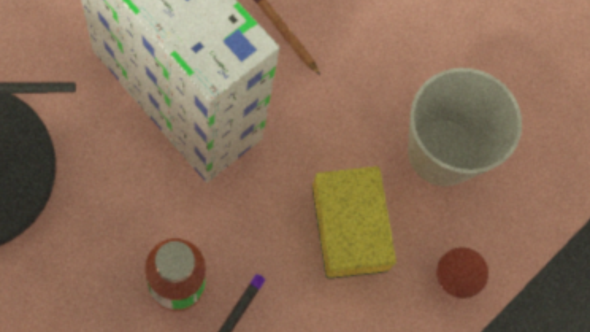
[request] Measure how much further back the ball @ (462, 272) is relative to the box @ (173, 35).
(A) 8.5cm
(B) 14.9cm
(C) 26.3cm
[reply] B
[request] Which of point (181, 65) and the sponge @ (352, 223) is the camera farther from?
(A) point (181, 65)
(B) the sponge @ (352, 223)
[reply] B
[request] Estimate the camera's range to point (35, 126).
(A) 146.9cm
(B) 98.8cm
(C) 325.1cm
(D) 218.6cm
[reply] B
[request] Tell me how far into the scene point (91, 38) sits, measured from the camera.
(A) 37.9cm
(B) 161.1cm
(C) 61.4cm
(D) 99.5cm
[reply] D
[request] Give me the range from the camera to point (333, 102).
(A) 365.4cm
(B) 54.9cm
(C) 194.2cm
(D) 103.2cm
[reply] D
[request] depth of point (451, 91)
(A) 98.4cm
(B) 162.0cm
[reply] A
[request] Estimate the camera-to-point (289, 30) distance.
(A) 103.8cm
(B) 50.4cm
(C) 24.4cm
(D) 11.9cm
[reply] A
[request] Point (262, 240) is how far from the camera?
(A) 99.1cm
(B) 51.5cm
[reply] A
